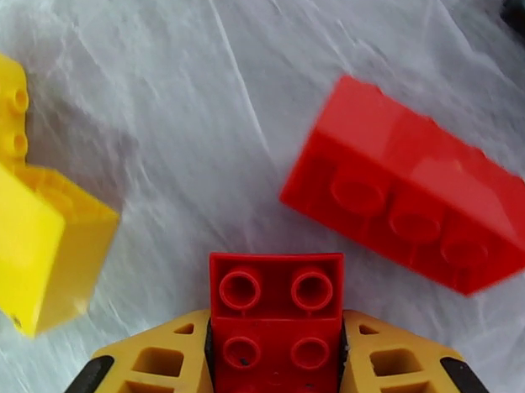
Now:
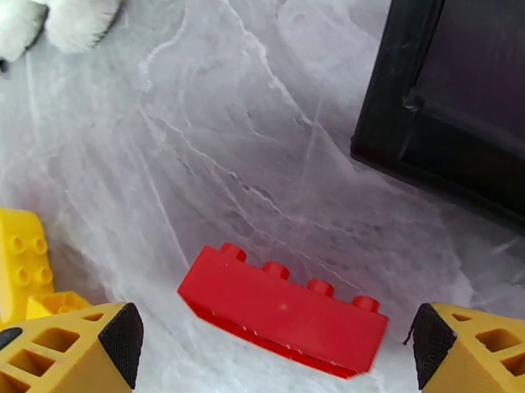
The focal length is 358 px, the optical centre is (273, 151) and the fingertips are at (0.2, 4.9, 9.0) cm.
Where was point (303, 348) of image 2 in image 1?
[485, 220]
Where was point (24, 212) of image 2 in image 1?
[6, 57]
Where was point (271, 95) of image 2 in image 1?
out of view
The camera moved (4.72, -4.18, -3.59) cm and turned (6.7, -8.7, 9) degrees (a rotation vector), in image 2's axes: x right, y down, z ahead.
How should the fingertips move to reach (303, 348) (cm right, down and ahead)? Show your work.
In image 1: (485, 220)
Lens distortion: too large to triangulate
Depth ≈ 9.1 cm
Right of the camera ≈ 0.9 cm
Down from the camera ≈ 5.7 cm
Offset = (right, down, depth) − fingertips = (0.9, 5.7, 9.1) − (0.2, 4.9, 9.0) = (0.7, 0.8, 0.1) cm
Between the fingers? yes
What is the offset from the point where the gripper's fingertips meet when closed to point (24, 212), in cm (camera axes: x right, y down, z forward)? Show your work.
In image 1: (6, 57)
Lens distortion: too large to triangulate
Depth ≈ 15.4 cm
Right of the camera ≈ -13.5 cm
Down from the camera ≈ 3.3 cm
Offset = (right, down, depth) − fingertips = (-13.5, 3.3, 15.4) − (0.2, 4.9, 9.0) = (-13.7, -1.6, 6.4) cm
Between the fingers? no
